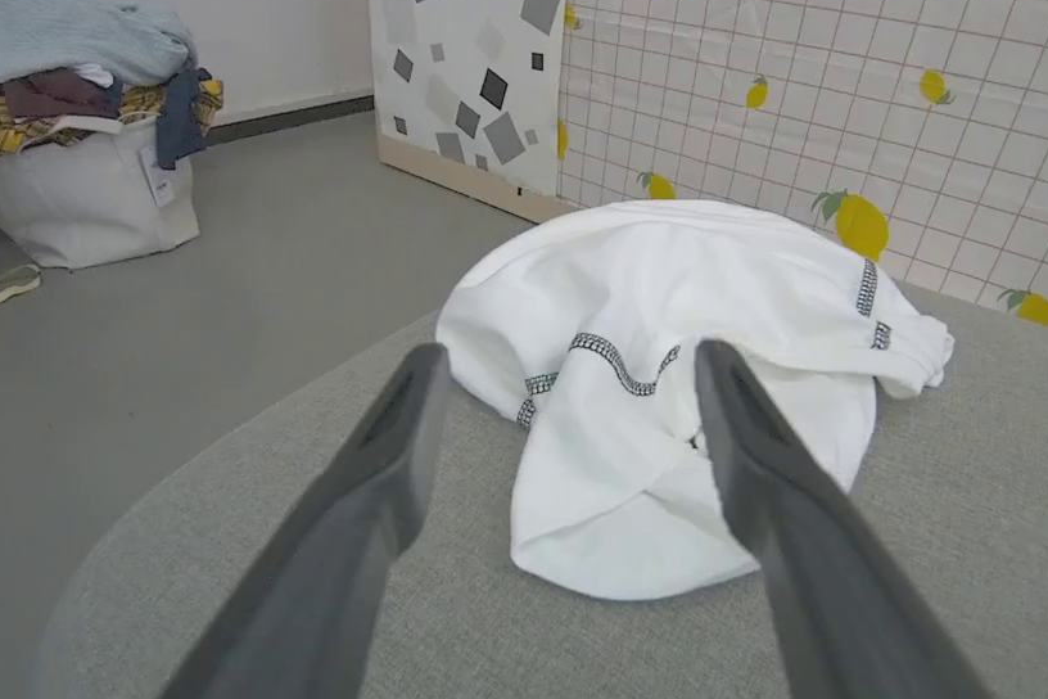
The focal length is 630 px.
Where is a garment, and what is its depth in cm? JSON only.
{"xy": [44, 94], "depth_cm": 96.7}
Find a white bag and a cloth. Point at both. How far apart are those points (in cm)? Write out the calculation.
White bag: at (84, 201), depth ~ 108.4 cm
Cloth: at (27, 30), depth ~ 97.0 cm
Offset in the image plane ~ 25.5 cm
Depth offset = 108.4 - 97.0 = 11.4 cm
Distance = sqrt(offset in the image plane**2 + depth offset**2) = sqrt(25.5**2 + 11.4**2) = 27.9 cm
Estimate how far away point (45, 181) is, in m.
1.043
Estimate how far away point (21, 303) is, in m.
1.073
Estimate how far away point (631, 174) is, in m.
1.152
